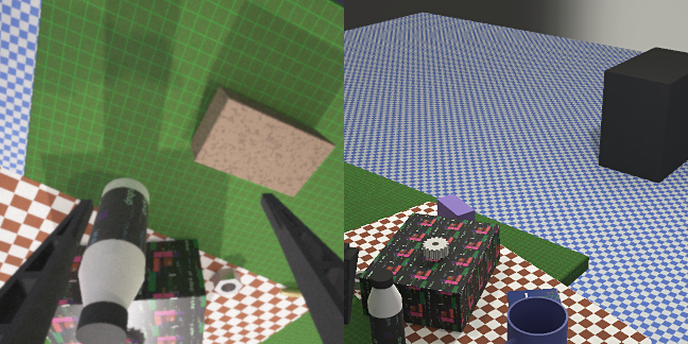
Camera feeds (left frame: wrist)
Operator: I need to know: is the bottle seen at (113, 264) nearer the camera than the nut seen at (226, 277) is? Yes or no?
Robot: Yes
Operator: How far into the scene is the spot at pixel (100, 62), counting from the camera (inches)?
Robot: Close to 7.8 in.
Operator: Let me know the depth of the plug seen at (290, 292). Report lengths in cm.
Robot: About 36.1 cm from the camera.
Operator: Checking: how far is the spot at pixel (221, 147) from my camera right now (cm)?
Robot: The spot at pixel (221, 147) sits about 20.4 cm away.
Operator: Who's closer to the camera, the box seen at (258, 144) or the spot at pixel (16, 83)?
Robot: The box seen at (258, 144), it seems.
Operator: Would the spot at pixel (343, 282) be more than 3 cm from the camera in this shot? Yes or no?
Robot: Yes
